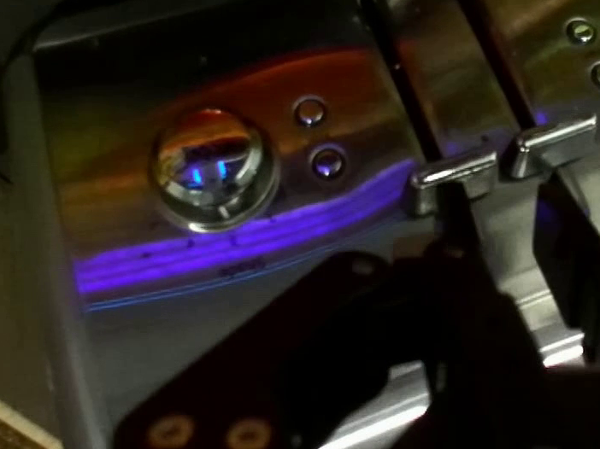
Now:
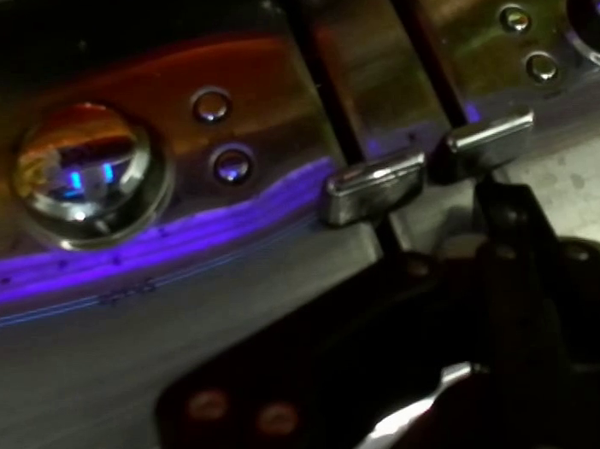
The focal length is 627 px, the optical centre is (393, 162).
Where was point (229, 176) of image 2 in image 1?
[325, 172]
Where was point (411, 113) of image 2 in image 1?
[485, 118]
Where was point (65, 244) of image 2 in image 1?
[192, 226]
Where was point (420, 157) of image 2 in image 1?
[493, 155]
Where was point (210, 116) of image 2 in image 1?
[309, 120]
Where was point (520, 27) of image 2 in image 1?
[585, 39]
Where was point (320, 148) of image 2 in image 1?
[404, 149]
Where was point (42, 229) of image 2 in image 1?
[174, 213]
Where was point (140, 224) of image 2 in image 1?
[253, 211]
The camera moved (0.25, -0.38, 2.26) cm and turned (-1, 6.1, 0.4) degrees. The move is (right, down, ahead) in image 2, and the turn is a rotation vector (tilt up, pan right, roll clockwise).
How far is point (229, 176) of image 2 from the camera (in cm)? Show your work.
Same point in image 1: (325, 172)
Lens distortion: small
With the camera's turn undone = (325, 172) rotated by (1, -6.1, -0.4) degrees = (256, 162)
Disparity in x = 256 − 229 = 27 px
Pixels from centre = 256 − 393 = -137 px
Depth = (focal length × move right − pixels from centre × move ahead) / disparity = (627 × 0.25 − (-137) × 2.26) / 27 = (156.75 − (-309.62)) / 27 = 466.37 / 27 = 17.3 cm
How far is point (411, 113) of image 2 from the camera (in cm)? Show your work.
Same point in image 1: (485, 118)
Lens distortion: small
With the camera's turn undone = (485, 118) rotated by (1, -6.1, -0.4) degrees = (417, 107)
Disparity in x = 417 − 411 = 6 px, too small to triangulate
Estimated depth ≈ 18.2 cm
